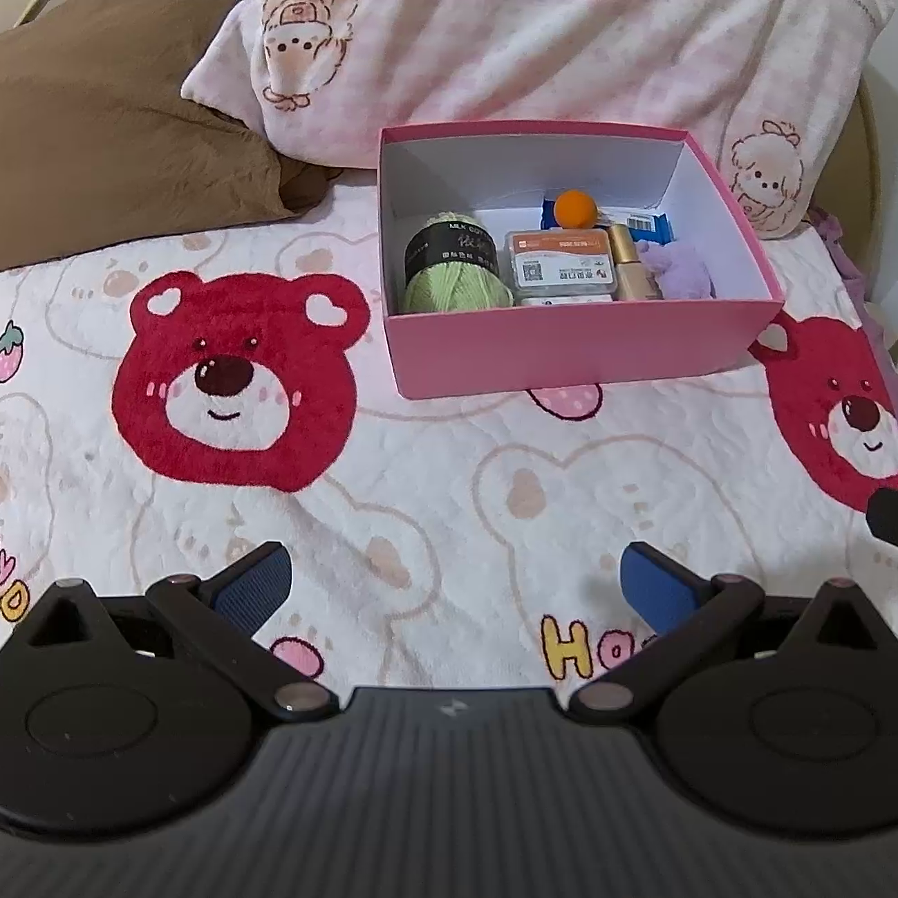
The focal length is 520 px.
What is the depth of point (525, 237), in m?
0.399
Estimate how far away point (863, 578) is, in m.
0.308
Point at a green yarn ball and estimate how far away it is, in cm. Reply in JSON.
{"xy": [456, 274], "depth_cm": 34.4}
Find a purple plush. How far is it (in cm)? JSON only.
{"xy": [681, 270], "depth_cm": 36.4}
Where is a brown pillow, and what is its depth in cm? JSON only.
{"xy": [93, 132], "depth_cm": 36.9}
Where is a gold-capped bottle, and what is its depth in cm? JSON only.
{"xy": [630, 263], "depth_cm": 39.6}
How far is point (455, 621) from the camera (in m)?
0.310
